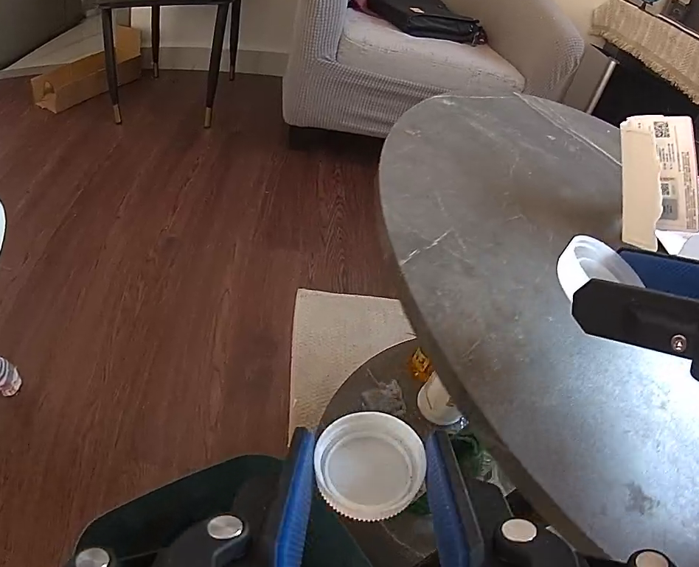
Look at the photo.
Question: How far is the surface at column 428, row 263 from me, looking through this camera? Answer in cm. Just the number.
Answer: 19.0

Question: If I'm looking through this camera, how far away is the surface at column 203, row 451? Answer in cm. Just the number.
Answer: 61.1

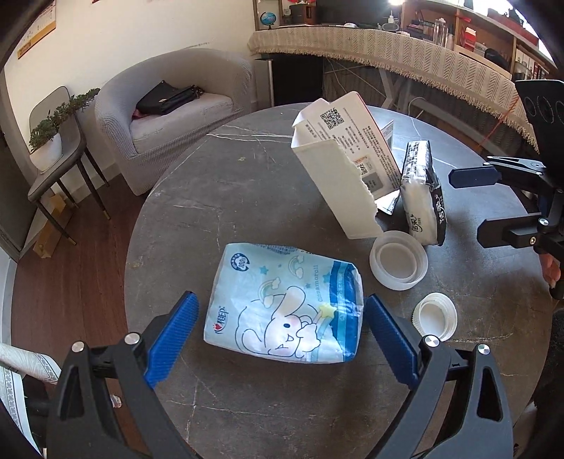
Question: How far is the surface at column 433, row 300 from me, looking through this camera? Answer in cm. Just the number.
Answer: 10.4

Question: If I'm looking through this camera, how far away is the surface at column 319, row 386? Answer in cm. Just the number.
Answer: 8.7

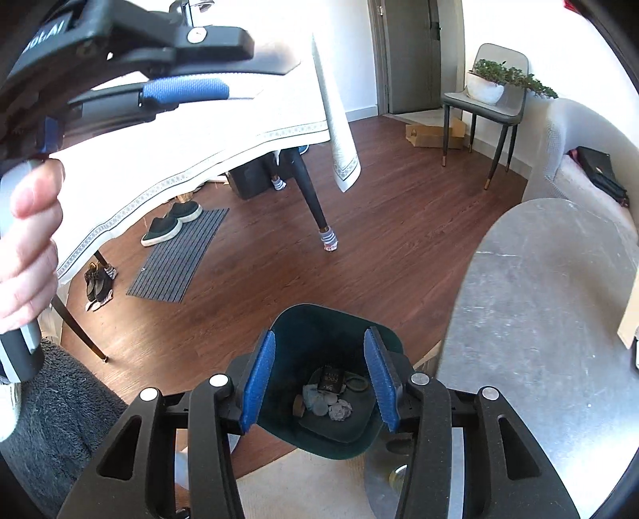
Question: How far is the surface at column 344, row 86 from me, looking through this camera? Answer in cm. Just the number.
Answer: 161.1

Question: If I'm looking through this camera, how far away is the surface at column 213, row 211? Answer in cm. Just the number.
Answer: 118.1

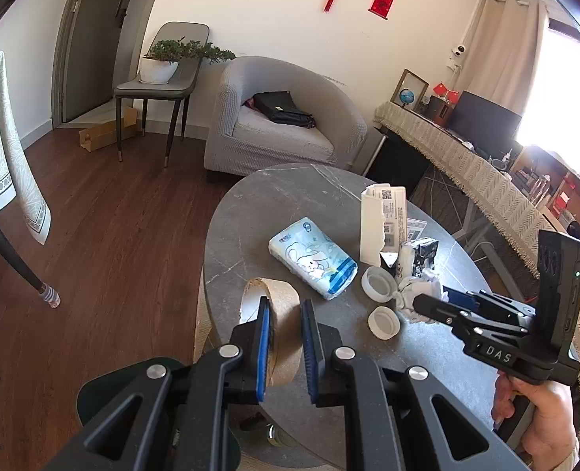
Question: How far is the surface at column 418, row 141 from me, looking through this camera? Answer in cm. Just the number.
Answer: 117.4

Question: If I'm looking through this camera, how far away is the surface at column 422, row 112? Answer in cm. Just the number.
Answer: 144.5

